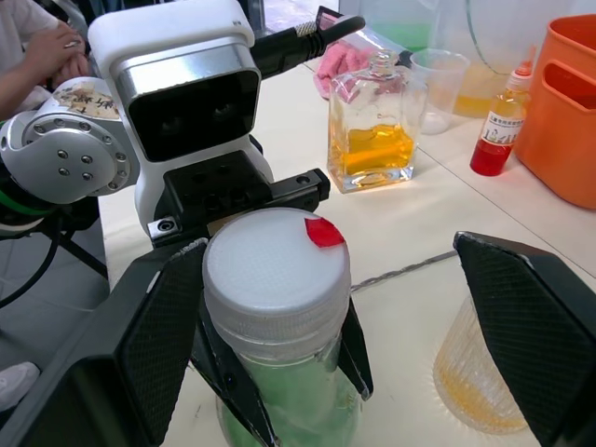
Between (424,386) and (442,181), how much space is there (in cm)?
26.0

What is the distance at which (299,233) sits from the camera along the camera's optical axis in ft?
0.344

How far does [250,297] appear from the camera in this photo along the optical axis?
0.089 metres

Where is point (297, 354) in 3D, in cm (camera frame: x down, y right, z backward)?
(3.6, 0.0, -9.8)

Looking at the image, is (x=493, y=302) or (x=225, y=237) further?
(x=225, y=237)

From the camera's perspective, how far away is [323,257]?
9.7cm

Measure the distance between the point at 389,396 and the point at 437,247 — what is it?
15.9 cm

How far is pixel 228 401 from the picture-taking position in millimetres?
114

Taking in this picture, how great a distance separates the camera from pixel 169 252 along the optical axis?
0.263 ft

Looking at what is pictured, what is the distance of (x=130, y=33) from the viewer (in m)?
0.095

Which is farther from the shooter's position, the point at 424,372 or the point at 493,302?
the point at 424,372

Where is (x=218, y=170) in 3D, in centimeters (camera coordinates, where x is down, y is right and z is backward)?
(-1.9, -2.9, -13.9)

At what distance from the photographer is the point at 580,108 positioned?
349mm

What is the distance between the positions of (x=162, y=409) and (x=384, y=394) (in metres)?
0.218

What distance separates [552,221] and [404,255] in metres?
0.176

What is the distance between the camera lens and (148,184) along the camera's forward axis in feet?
0.460

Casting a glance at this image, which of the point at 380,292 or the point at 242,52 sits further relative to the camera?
the point at 380,292
